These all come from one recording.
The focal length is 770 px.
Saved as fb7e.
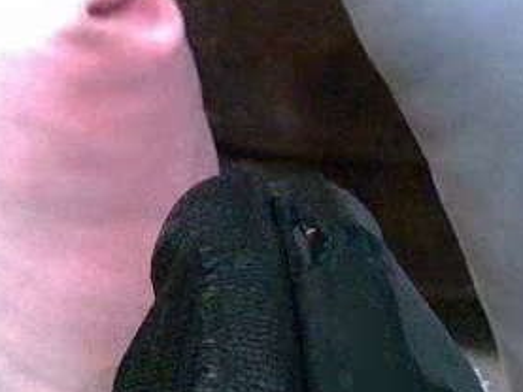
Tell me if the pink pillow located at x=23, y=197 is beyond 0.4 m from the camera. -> no
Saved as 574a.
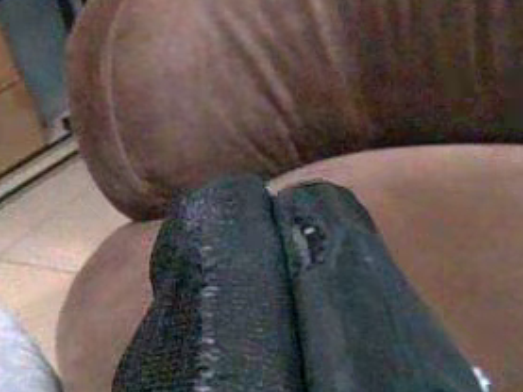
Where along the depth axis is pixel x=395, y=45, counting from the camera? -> ~0.844 m
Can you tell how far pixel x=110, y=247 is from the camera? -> ~0.843 m
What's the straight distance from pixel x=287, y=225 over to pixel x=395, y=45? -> ~0.794 m
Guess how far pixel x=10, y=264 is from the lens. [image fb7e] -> ~0.328 m
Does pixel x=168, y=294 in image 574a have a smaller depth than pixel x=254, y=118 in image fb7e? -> yes
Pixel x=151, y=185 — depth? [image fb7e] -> ~0.297 m
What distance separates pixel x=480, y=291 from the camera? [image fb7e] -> ~0.317 m
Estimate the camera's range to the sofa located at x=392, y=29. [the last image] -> ~0.841 m
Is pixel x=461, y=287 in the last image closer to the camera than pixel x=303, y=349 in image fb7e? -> no
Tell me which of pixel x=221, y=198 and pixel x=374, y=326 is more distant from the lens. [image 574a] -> pixel x=221, y=198
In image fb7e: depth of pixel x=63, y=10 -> ~0.261 m
